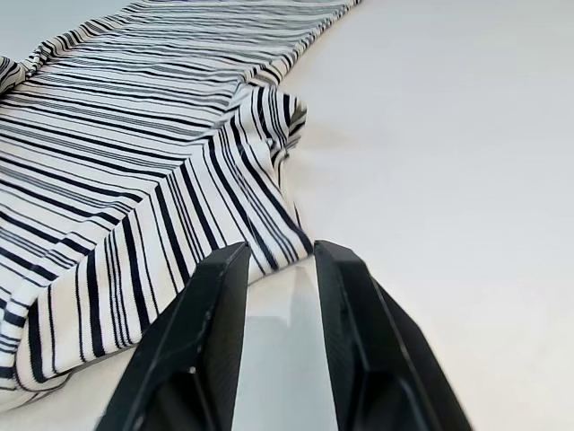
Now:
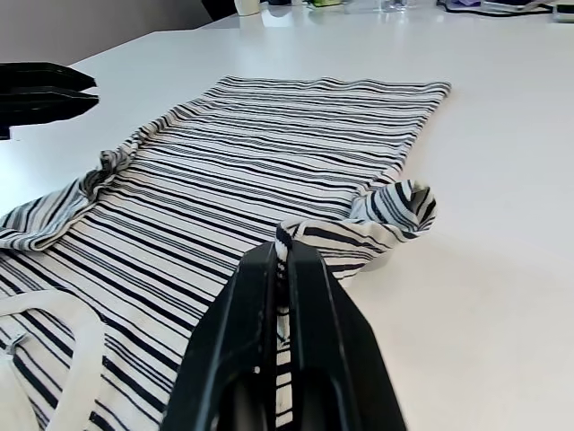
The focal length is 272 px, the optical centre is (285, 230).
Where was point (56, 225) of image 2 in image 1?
out of view
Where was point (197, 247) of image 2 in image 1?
[79, 140]
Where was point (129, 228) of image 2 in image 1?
[16, 132]
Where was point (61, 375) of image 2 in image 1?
out of view
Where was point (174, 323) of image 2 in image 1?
[44, 200]
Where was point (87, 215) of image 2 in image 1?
out of view
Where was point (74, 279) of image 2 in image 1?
out of view
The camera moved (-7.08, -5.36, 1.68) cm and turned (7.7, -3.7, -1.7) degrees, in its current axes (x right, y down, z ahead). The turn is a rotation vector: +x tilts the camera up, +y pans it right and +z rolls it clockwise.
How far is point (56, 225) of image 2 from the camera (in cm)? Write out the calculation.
In image 1: out of view, so can't triangulate
Estimated depth ≈ 23.3 cm
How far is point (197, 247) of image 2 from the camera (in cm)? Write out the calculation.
In image 1: (79, 140)
Lens distortion: small
With the camera's turn undone = (79, 140) rotated by (-7.7, 3.7, 1.7) degrees = (114, 177)
Parallax in x = 114 − 197 = -83 px
Pixels from centre = 114 − 285 = -171 px
Depth = (focal length × move right − pixels from centre × move ahead) ÷ parallax = (272 × (-7.08) − (-171) × 1.68) ÷ (-83) = (-1925.76 − (-287.28)) ÷ (-83) = -1638.48 ÷ (-83) = 19.7 cm
